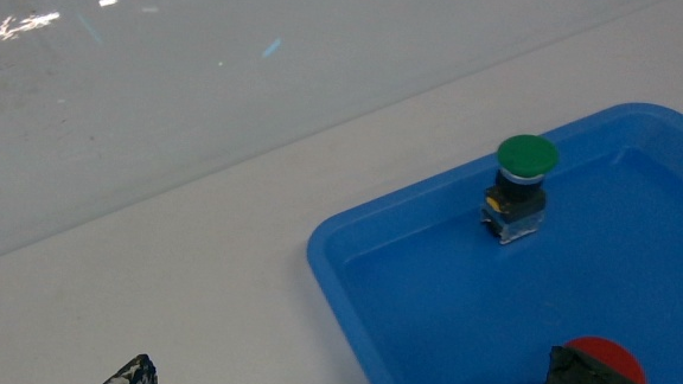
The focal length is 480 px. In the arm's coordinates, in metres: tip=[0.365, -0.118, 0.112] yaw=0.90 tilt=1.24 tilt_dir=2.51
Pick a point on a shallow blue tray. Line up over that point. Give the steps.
Shallow blue tray: pixel (452, 315)
Going straight down, the gripper lands: below the picture
Gap right in the picture ≈ 0.062 m
Gap up in the picture ≈ 0.140 m
Picture right, in the arm's axes = (cos(yaw), sin(yaw)) = (cos(0.90), sin(0.90)) = (0.622, 0.783)
Picture up, in the arm's axes = (-sin(yaw), cos(yaw)) = (-0.783, 0.622)
Move = gap right × picture right + gap up × picture up = 0.062 × (0.622, 0.783) + 0.140 × (-0.783, 0.622) = (-0.071, 0.136) m
New position = tip + move = (0.365, -0.118) + (-0.071, 0.136) = (0.294, 0.018) m
Length of the move = √((-0.071)² + 0.136²) = 0.153 m
Lined up already (within 0.02 m)? 0.153 ≥ 0.02, so no
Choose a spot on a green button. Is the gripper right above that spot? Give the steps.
Green button: pixel (525, 155)
Going straight down, the gripper lands: below the picture
Gap right in the picture ≈ 0.119 m
Gap up in the picture ≈ 0.208 m
Picture right, in the arm's axes = (cos(yaw), sin(yaw)) = (cos(0.90), sin(0.90)) = (0.622, 0.783)
Picture up, in the arm's axes = (-sin(yaw), cos(yaw)) = (-0.783, 0.622)
Move = gap right × picture right + gap up × picture up = 0.119 × (0.622, 0.783) + 0.208 × (-0.783, 0.622) = (-0.089, 0.223) m
New position = tip + move = (0.365, -0.118) + (-0.089, 0.223) = (0.276, 0.105) m
Length of the move = √((-0.089)² + 0.223²) = 0.240 m
Lined up (within 0.02 m)? 0.240 ≥ 0.02, so no
